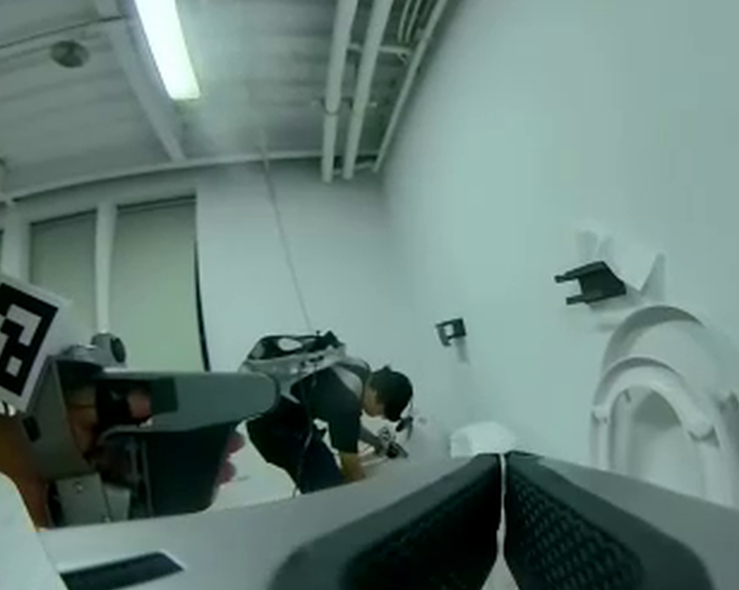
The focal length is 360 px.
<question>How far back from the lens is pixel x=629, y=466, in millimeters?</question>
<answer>582 mm</answer>
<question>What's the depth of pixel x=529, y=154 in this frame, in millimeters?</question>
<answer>1078 mm</answer>
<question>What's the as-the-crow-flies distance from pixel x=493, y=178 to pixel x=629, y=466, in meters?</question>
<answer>1.140 m</answer>
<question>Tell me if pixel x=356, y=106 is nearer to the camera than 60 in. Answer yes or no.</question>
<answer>no</answer>
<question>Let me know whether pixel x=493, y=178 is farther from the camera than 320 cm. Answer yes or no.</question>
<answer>no</answer>
